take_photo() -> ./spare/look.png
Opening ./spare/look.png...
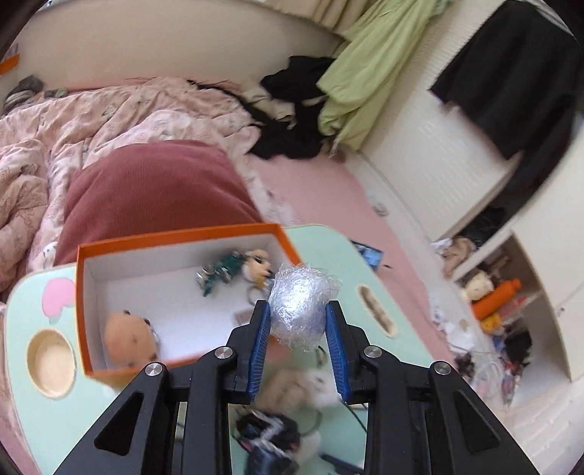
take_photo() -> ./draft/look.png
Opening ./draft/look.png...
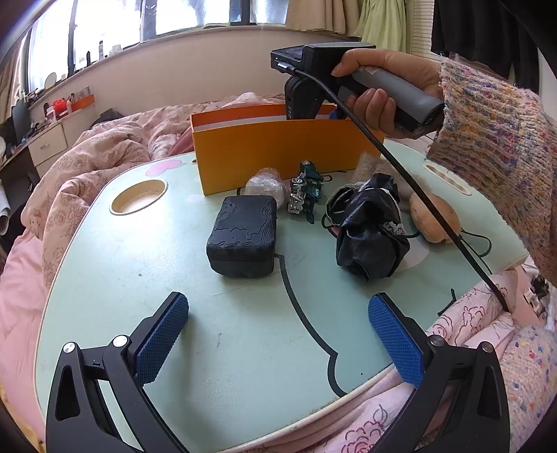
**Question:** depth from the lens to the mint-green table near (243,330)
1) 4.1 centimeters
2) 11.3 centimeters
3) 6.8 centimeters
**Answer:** 2) 11.3 centimeters

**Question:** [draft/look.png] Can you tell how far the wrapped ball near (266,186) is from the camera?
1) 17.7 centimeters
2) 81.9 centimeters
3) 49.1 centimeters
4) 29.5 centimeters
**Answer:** 1) 17.7 centimeters

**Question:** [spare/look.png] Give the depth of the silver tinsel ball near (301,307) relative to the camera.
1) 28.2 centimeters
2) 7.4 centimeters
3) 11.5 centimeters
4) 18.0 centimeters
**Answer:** 3) 11.5 centimeters

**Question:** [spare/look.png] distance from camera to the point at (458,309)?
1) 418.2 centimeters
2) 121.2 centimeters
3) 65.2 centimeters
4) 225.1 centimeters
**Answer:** 3) 65.2 centimeters

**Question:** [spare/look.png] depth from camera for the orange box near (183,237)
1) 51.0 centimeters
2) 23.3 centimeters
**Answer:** 2) 23.3 centimeters

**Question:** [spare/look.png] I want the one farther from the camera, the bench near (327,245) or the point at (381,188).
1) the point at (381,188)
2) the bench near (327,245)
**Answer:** 1) the point at (381,188)

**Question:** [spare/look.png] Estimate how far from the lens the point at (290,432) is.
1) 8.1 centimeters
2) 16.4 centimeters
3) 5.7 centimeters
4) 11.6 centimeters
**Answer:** 2) 16.4 centimeters

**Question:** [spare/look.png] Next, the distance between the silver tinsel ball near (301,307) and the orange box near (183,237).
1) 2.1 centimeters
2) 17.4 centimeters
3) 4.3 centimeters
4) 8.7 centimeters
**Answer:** 2) 17.4 centimeters

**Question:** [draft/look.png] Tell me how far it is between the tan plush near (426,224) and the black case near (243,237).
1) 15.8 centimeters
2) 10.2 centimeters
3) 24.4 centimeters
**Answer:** 1) 15.8 centimeters

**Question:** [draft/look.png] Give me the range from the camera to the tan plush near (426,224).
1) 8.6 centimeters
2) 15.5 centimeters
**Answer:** 2) 15.5 centimeters

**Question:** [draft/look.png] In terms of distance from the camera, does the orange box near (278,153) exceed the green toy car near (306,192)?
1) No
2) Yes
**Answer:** 2) Yes

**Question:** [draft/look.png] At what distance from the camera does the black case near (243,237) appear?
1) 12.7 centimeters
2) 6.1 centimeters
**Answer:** 1) 12.7 centimeters

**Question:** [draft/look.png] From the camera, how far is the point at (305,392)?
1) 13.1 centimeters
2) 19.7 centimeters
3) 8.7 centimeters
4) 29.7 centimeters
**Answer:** 3) 8.7 centimeters

